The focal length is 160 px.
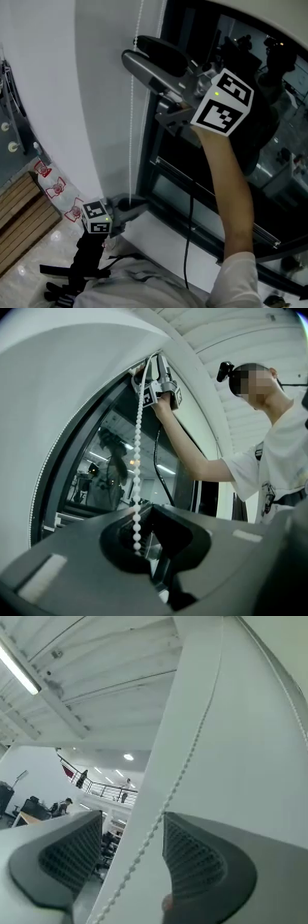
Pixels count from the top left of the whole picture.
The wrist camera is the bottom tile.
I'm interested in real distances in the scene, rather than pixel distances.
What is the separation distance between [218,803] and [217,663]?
0.28 m

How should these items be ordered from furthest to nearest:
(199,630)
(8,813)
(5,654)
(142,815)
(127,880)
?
(8,813), (5,654), (199,630), (142,815), (127,880)

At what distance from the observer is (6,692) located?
180.8 centimetres

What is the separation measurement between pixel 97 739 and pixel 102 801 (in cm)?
323.8

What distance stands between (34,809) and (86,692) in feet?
12.12

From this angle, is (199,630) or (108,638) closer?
(199,630)

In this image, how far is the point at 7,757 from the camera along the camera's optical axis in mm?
2991

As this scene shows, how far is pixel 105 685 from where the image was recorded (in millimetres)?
1365

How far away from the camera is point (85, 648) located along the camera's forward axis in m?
1.02

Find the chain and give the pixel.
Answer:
[145, 844]

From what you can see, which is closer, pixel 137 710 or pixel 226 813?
pixel 226 813

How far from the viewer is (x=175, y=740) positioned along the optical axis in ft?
0.71

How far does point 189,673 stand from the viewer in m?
0.29

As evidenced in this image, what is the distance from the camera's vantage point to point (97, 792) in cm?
484.4

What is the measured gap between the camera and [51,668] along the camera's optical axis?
4.121 ft

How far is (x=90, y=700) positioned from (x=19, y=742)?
3084 millimetres

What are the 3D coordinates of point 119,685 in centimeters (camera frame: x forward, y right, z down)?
(132.7, -32.2, -80.6)

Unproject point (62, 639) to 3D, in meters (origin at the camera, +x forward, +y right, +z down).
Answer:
(0.942, -0.805, -1.157)
